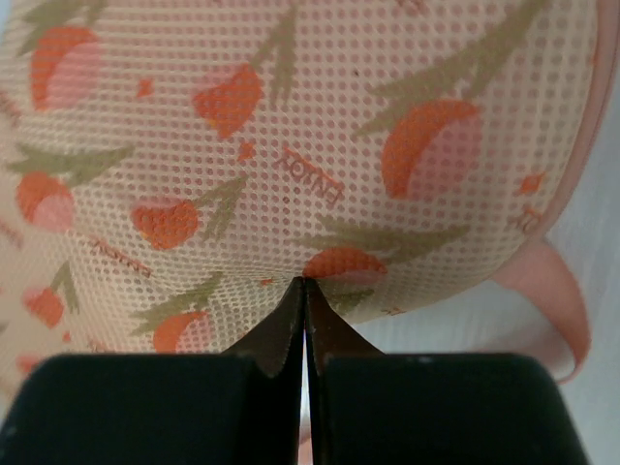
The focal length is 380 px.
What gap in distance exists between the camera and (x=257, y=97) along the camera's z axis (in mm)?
110

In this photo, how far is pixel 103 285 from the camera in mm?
139

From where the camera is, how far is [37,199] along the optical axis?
5.13 inches

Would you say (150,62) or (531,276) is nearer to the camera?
(150,62)

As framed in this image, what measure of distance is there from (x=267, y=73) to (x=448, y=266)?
81mm

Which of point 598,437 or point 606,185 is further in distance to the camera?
point 598,437

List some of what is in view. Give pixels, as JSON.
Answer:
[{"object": "pink band", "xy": [562, 300]}]

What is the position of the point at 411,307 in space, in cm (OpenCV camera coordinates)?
(3.7, 2.7, 13.7)

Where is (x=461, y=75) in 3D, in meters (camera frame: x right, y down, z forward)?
(0.041, -0.042, 0.101)

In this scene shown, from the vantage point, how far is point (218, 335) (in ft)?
0.48

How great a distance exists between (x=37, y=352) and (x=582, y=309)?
0.22 m

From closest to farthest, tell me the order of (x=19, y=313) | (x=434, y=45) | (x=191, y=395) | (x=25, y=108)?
(x=191, y=395) → (x=434, y=45) → (x=25, y=108) → (x=19, y=313)

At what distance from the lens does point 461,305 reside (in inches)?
5.69

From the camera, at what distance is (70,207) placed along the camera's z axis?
127mm

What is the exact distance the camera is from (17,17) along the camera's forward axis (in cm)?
11.9

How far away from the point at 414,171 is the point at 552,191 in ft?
0.14

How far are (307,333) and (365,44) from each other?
80mm

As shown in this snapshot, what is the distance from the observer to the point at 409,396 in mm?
32
